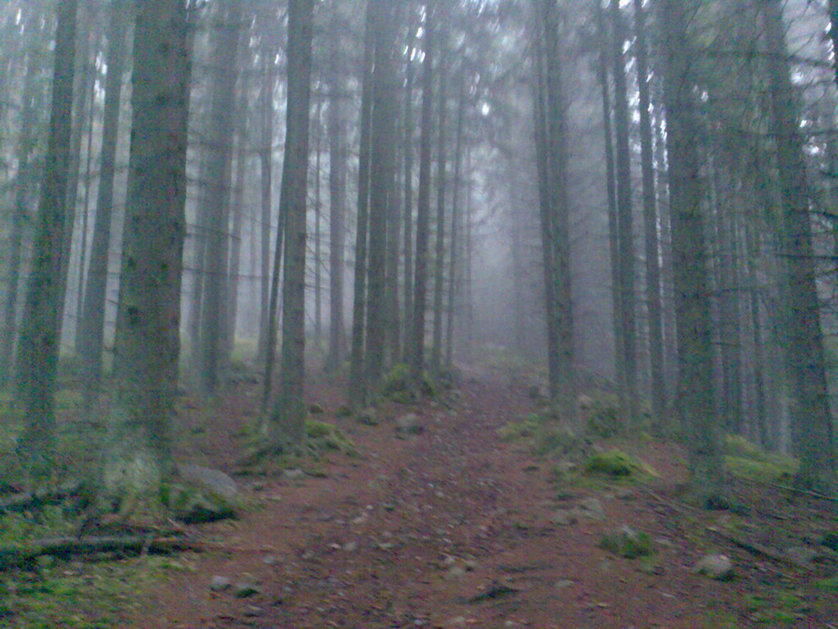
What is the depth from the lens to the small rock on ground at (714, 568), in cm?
654.3
